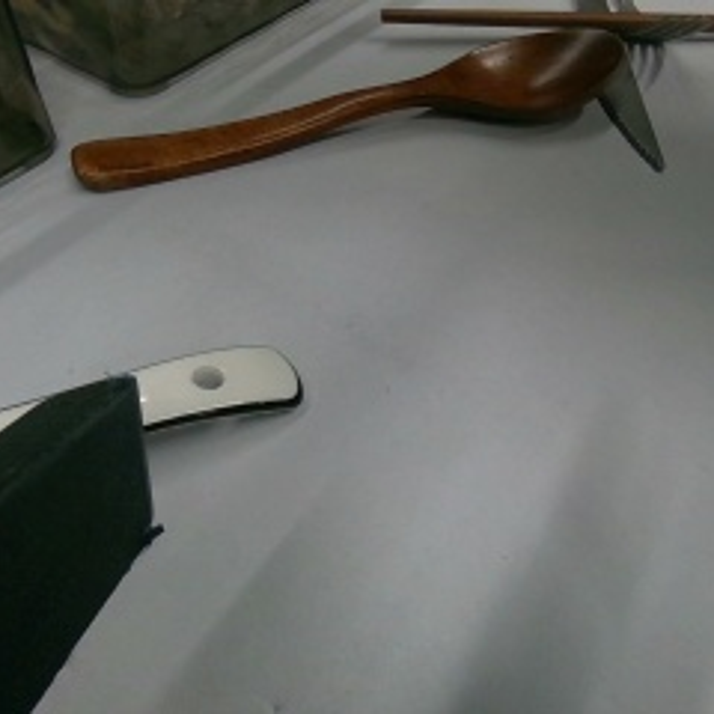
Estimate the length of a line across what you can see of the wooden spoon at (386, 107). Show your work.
Physical size ≈ 17.6 cm
Edge pixels: (76, 169), (622, 60)
Size in the image = √((622 − 76)² + (169 − 60)²) = 557 px
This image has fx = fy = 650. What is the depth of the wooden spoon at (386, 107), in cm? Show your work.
Distance from the camera = focal length × physical size ÷ size in the image = 650 × 17.6 ÷ 557 = 20.5 cm
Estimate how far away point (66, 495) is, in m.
0.07
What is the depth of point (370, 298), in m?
0.17
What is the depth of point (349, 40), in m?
0.24
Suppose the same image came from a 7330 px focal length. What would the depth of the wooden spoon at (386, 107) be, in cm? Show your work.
Distance from the camera = focal length × physical size ÷ size in the image = 7330 × 17.6 ÷ 557 = 231.6 cm
